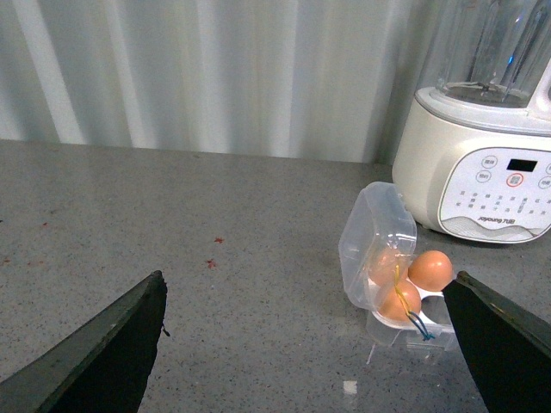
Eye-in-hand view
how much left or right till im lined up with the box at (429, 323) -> right: 131 millimetres
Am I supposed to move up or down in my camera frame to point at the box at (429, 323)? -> down
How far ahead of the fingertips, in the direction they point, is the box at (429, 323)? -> roughly 139 millimetres
